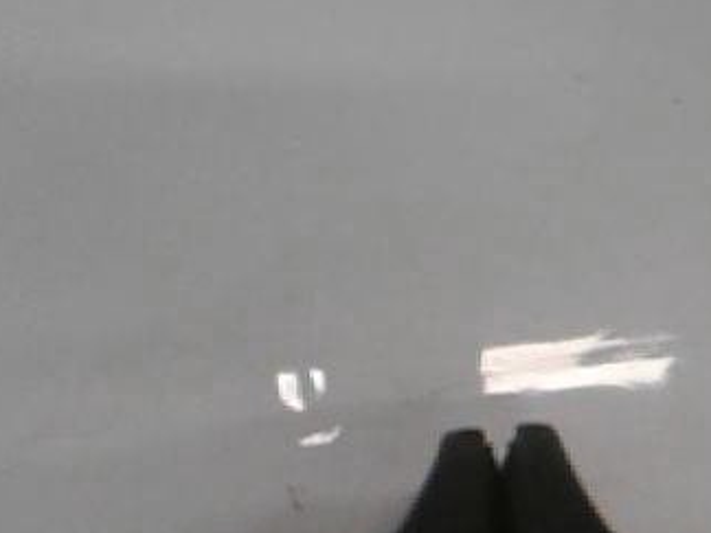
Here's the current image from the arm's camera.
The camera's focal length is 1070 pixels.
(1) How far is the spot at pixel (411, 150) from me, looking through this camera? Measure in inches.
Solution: Its depth is about 5.7 in.
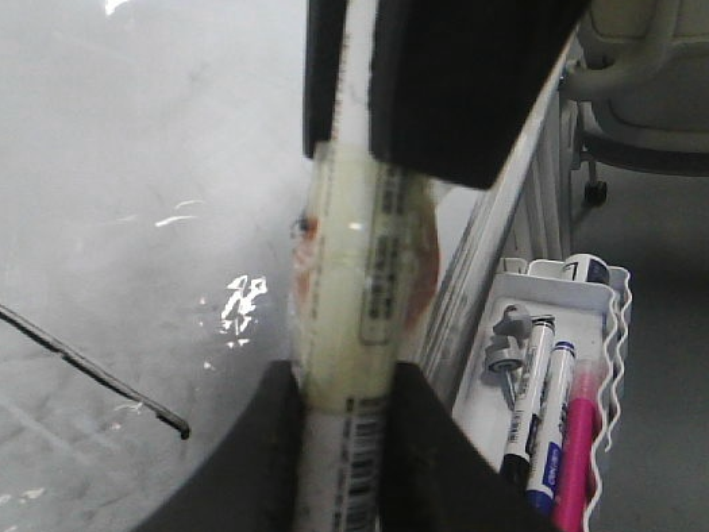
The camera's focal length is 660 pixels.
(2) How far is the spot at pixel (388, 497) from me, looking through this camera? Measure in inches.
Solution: Its depth is about 4.0 in.
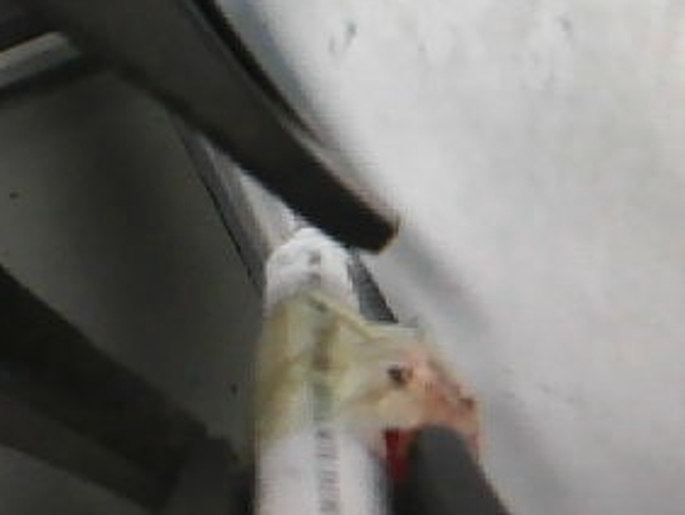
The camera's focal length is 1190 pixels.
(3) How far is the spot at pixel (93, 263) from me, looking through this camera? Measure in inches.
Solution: Its depth is about 50.7 in.
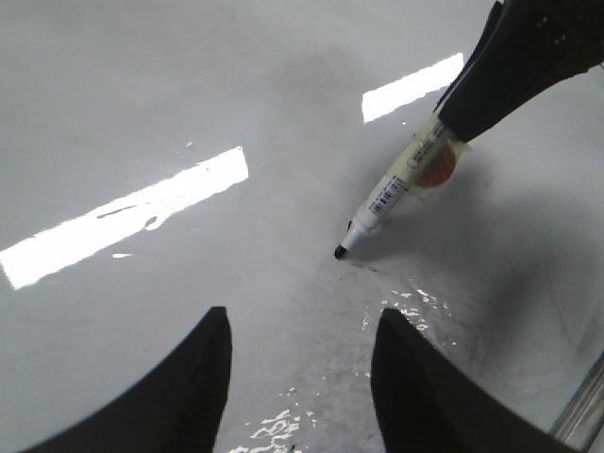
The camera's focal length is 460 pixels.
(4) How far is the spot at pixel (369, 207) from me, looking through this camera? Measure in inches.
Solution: Its depth is about 10.3 in.
